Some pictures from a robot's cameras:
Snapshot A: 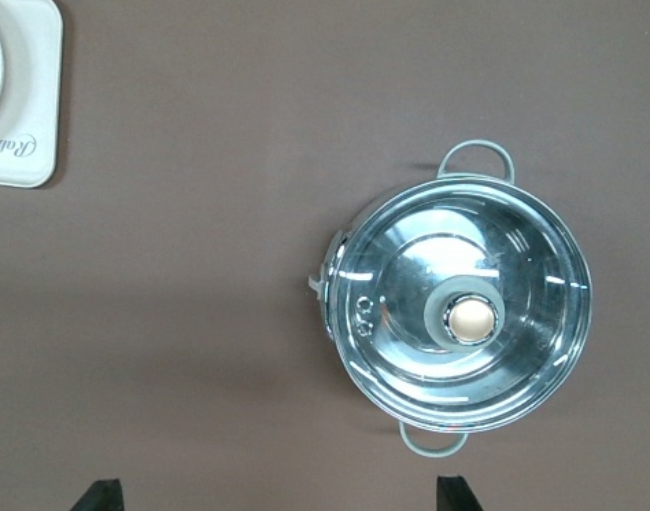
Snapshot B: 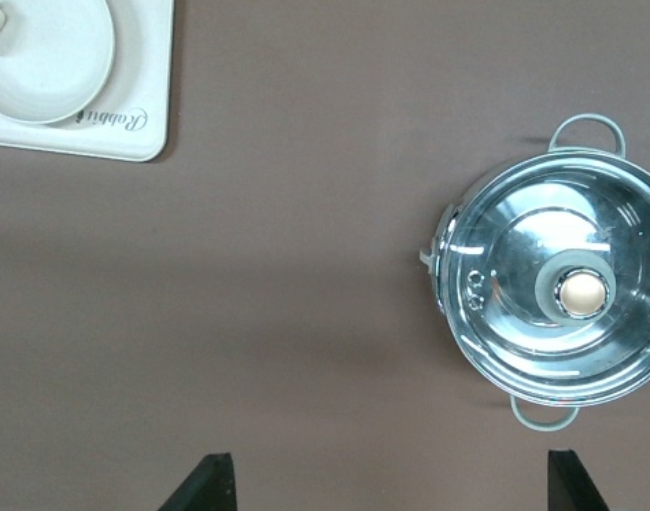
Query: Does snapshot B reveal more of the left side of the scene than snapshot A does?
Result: yes
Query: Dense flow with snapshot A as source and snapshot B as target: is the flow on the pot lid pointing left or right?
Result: right
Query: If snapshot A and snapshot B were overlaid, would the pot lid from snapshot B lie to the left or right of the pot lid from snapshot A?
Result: right
